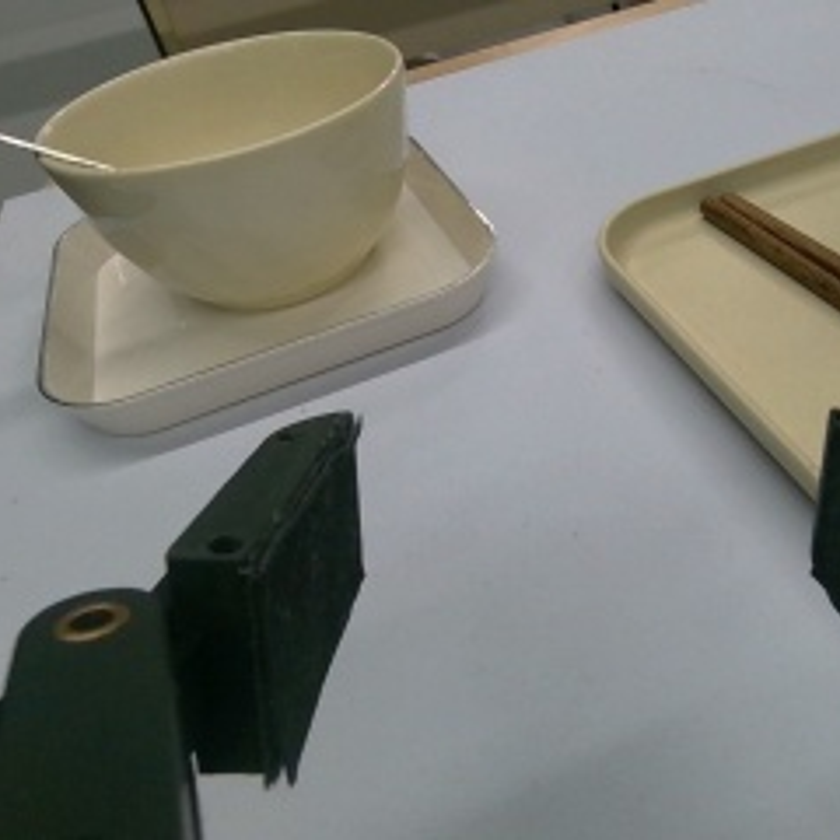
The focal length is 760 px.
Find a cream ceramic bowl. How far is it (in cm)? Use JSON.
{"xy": [288, 204], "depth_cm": 22.7}
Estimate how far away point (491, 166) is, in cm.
34.0
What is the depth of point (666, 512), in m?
0.18
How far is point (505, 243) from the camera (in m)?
0.29
